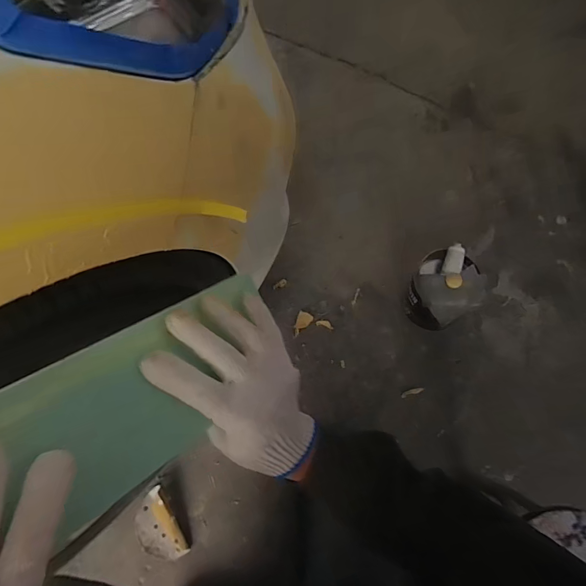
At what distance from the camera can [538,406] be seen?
33.24 inches

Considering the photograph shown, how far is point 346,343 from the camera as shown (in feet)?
2.952

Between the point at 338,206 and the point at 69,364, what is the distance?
0.863m

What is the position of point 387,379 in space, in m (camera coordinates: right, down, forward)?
(0.228, 0.210, 0.866)

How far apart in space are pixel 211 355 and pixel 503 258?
3.585 ft

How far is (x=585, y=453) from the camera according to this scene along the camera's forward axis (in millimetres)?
789

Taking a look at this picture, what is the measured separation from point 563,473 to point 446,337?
391 mm

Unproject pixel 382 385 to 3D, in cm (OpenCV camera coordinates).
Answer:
(21.3, 22.0, 85.4)

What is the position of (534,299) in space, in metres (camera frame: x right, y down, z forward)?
(0.619, 0.016, 0.914)

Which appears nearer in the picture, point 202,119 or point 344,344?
point 202,119

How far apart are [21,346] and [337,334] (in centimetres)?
68.0

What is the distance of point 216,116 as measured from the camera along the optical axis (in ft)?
1.332

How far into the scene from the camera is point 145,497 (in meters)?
0.792

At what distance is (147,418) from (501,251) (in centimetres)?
115.0

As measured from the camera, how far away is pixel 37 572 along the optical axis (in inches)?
7.51

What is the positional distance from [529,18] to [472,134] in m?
0.405

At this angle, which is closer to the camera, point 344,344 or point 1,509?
point 1,509

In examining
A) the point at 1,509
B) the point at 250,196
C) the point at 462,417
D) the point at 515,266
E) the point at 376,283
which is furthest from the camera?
the point at 515,266

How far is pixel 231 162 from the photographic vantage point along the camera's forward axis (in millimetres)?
453

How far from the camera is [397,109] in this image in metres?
1.216

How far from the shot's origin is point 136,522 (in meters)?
0.768

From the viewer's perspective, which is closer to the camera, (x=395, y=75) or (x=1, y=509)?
(x=1, y=509)

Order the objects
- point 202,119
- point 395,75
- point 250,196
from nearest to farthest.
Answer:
point 202,119, point 250,196, point 395,75
